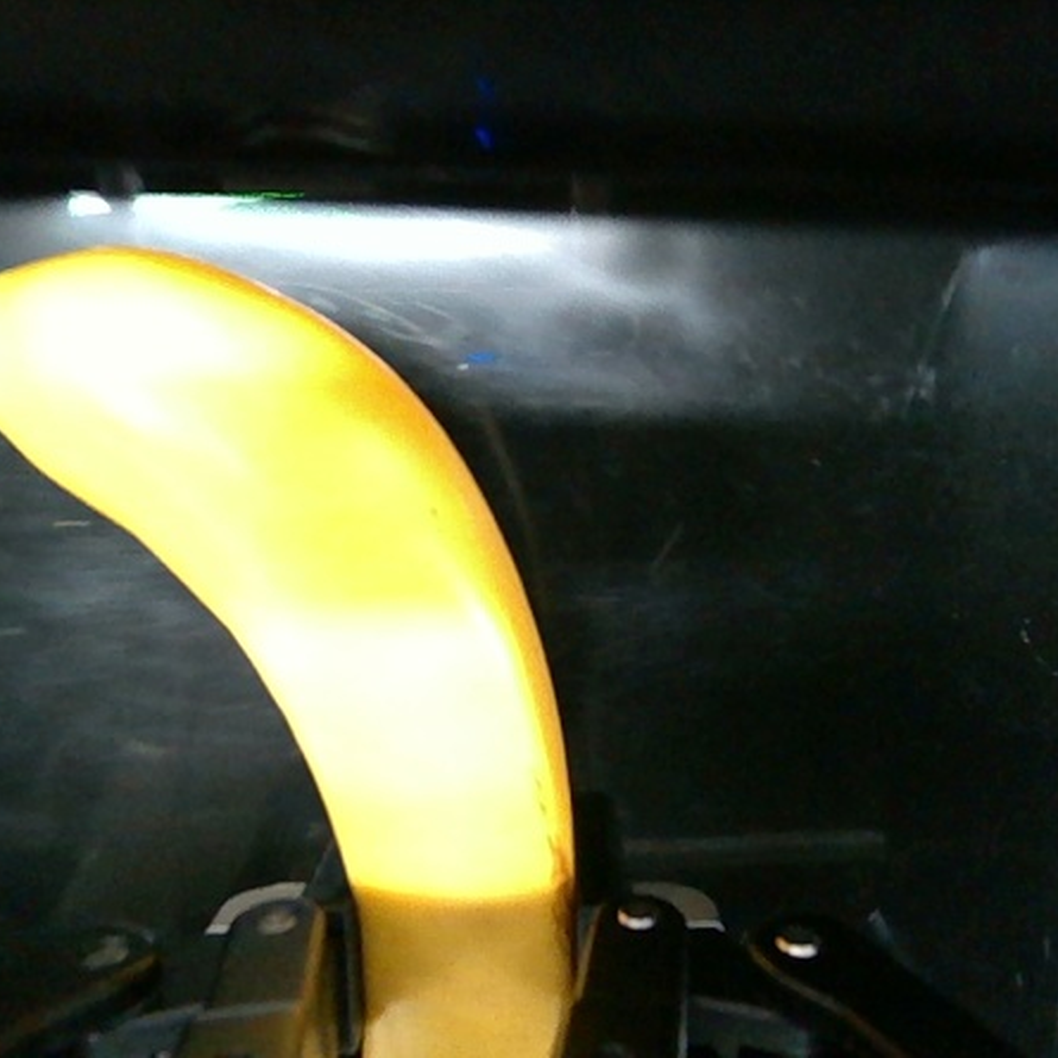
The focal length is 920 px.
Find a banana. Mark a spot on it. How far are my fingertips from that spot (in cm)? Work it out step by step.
Where the fingertips would meet: at (482, 846), depth ~ 16.4 cm
Banana: at (186, 398), depth ~ 9.8 cm
Ahead = object depth - fingertip depth = 9.8 - 16.4 = -6.6 cm
Right of the fingertips ~ -2.7 cm
Down from the fingertips ~ -7.3 cm
Straight-line distance = sqrt(ahead**2 + right**2 + down**2) = sqrt((-6.6)**2 + (-2.7)**2 + (-7.3)**2) = 10.2 cm
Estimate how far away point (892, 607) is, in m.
0.187
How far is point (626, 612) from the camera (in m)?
0.184
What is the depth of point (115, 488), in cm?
10.4
